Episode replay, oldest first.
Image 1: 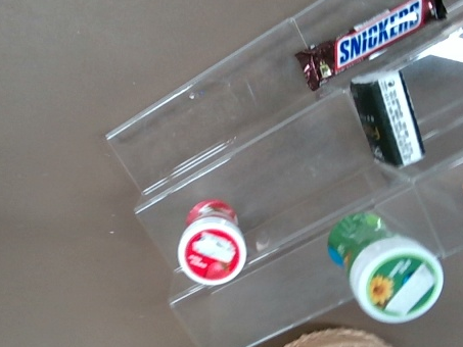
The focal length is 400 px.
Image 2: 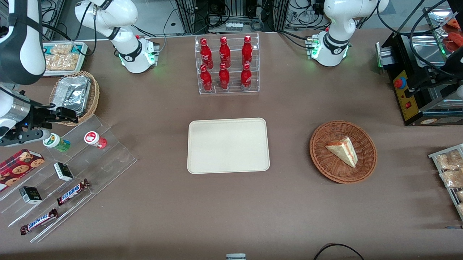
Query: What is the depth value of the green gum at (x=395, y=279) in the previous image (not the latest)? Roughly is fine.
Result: 10 inches
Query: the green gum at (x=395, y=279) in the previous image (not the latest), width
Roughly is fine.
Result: 2 inches
